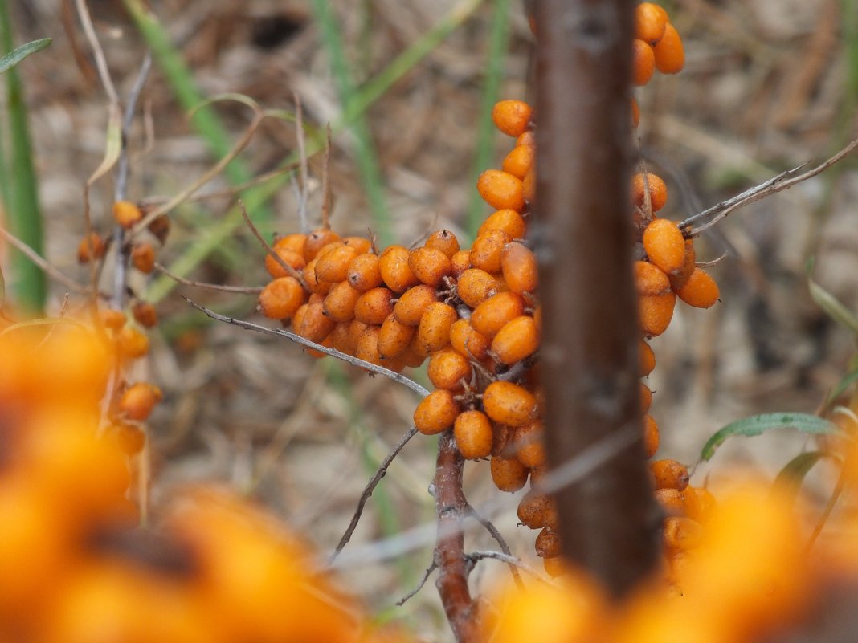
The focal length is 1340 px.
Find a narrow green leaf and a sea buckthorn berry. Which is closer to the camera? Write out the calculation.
Narrow green leaf: at (767, 425), depth ≈ 25.1 cm
Sea buckthorn berry: at (665, 244), depth ≈ 21.0 cm
Compare the depths: 21.0 < 25.1
Answer: sea buckthorn berry
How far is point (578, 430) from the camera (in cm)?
16.1
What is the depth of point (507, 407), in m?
0.206
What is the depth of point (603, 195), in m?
0.157
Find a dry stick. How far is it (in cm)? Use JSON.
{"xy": [315, 347], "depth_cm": 22.6}
